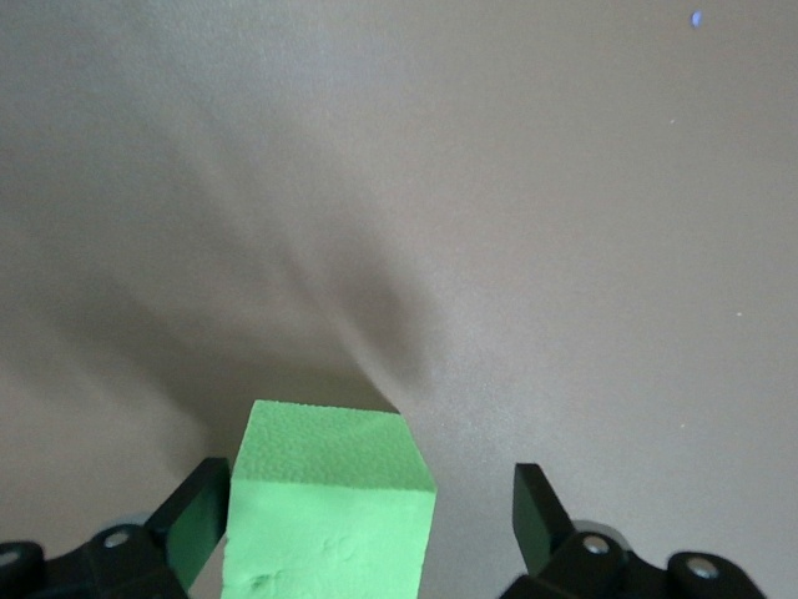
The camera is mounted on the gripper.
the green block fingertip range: 1.3 inches
